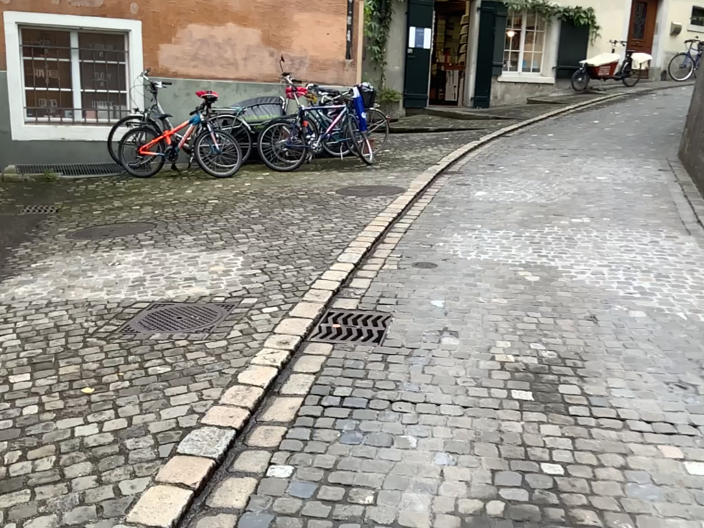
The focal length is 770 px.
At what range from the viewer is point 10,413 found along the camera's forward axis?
306 centimetres

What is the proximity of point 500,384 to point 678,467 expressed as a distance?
2.84 feet

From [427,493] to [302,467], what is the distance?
442 millimetres

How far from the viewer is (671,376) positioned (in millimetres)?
3491

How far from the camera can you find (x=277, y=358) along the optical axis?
353 cm

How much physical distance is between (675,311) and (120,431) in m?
3.11

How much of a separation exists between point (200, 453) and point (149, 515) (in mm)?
372

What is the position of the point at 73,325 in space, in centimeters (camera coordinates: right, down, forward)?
(-145, 32, 407)

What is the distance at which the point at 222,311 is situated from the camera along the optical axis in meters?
4.20

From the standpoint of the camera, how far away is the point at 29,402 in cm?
315

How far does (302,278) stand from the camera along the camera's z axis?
478 cm

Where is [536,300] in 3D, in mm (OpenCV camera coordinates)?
(1080, 213, 4505)

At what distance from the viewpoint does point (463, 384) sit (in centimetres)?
338

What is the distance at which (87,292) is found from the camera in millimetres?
4661

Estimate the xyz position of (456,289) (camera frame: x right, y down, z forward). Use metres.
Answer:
(0.63, 0.15, 4.66)

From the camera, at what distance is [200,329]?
3919mm
